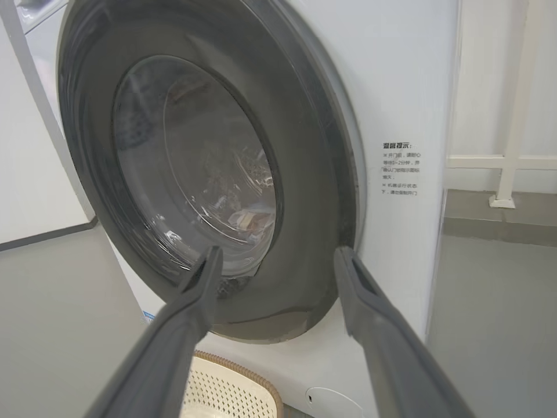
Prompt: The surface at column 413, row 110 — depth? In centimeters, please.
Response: 21.0 centimeters.

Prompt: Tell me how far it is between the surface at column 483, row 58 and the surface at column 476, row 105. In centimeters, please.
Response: They're about 12.6 centimeters apart.

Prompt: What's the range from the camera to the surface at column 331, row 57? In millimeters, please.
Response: It's about 220 millimeters away.

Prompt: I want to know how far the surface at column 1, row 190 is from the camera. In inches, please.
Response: That's 49.6 inches.

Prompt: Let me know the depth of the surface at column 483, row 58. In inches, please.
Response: Close to 31.2 inches.

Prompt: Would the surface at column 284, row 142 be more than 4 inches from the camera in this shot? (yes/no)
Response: Yes.

